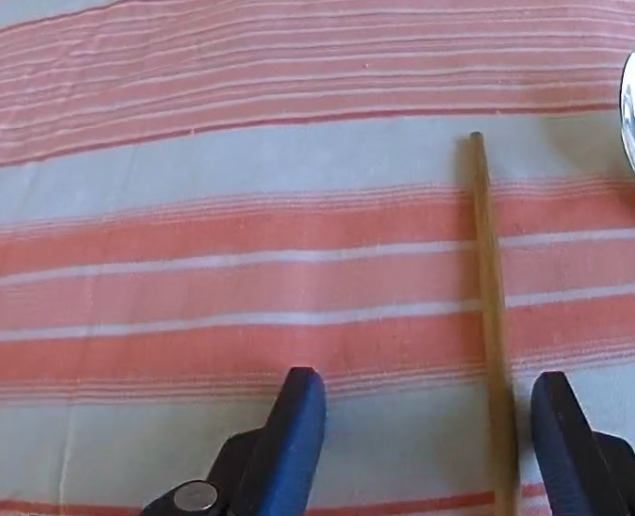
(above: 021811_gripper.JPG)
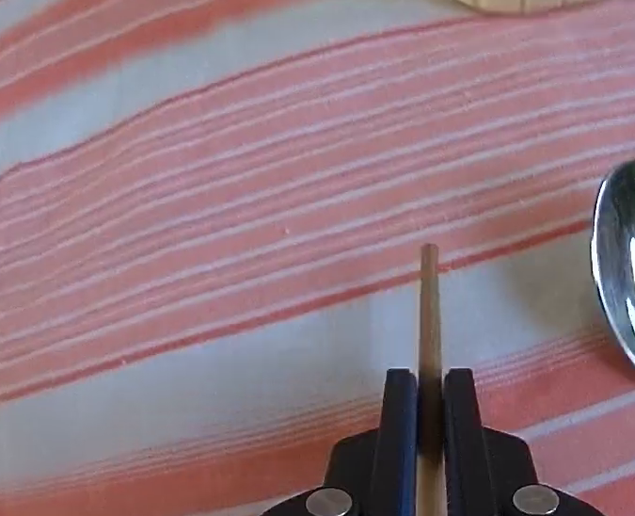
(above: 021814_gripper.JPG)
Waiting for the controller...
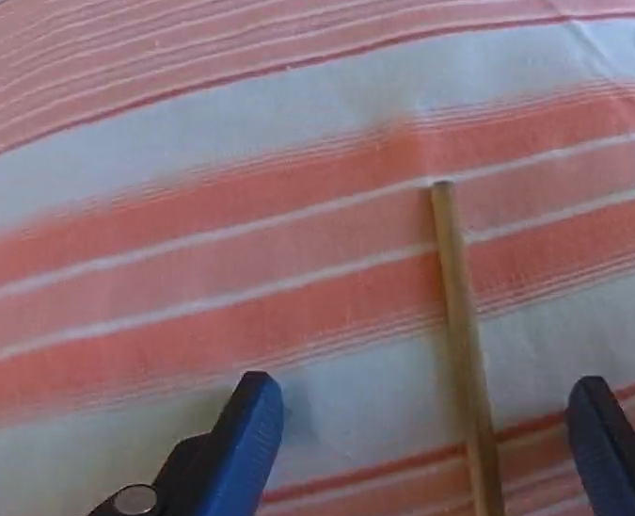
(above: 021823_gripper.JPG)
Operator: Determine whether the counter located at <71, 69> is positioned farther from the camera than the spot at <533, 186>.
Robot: Yes.
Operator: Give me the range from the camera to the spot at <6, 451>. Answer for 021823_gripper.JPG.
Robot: The image puts the spot at <6, 451> at a depth of 12.5 centimeters.
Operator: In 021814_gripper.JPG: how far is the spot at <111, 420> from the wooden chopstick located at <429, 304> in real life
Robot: distance from the wooden chopstick located at <429, 304> to the spot at <111, 420> is roughly 9.3 centimeters
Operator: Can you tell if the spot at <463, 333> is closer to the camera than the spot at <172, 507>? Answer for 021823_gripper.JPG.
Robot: No.
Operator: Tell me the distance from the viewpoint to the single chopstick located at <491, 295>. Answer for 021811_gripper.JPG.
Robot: The camera is separated from the single chopstick located at <491, 295> by 13.4 centimeters.
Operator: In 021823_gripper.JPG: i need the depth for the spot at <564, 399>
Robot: Looking through the camera, the spot at <564, 399> is about 11.6 centimeters away.
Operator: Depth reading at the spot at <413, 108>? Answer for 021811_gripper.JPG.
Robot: The spot at <413, 108> appears at a camera distance of 16.8 centimeters.
